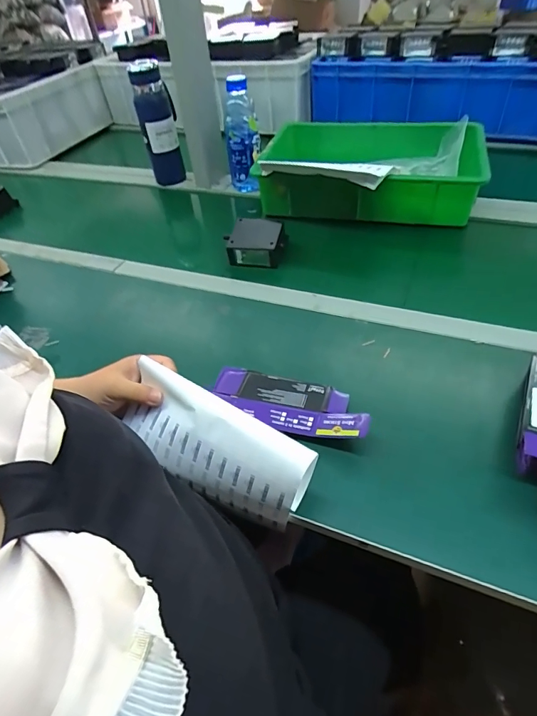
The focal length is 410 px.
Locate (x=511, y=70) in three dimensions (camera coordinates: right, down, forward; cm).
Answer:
(52.8, -62.6, 89.3)

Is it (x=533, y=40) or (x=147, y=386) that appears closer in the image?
(x=147, y=386)

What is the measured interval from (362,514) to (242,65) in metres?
1.13

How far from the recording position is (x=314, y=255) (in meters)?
0.71

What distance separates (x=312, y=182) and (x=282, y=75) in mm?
563

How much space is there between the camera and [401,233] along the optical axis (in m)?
0.77

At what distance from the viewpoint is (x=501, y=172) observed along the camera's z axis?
1.01m

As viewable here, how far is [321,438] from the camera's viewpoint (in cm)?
43.9

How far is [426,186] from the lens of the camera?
0.69 metres

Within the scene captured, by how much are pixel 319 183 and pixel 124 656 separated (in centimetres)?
70.8

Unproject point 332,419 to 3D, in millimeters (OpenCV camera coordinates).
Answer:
(70, 67, 449)

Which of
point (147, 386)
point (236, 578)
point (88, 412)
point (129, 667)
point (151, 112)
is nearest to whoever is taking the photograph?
point (129, 667)

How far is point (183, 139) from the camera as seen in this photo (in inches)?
37.85

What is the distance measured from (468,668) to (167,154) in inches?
43.09

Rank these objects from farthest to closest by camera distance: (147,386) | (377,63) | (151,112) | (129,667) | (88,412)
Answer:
(377,63), (151,112), (147,386), (88,412), (129,667)

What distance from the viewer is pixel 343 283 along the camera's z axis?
699 millimetres

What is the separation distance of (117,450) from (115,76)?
1353 mm

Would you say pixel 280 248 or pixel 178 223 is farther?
pixel 178 223

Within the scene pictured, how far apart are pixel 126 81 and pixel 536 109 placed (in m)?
1.11

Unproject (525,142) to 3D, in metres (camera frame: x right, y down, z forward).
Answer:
(0.598, -0.502, 0.957)

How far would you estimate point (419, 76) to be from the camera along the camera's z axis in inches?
38.64

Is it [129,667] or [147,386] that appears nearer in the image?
[129,667]

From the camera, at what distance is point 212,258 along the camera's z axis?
3.610 ft
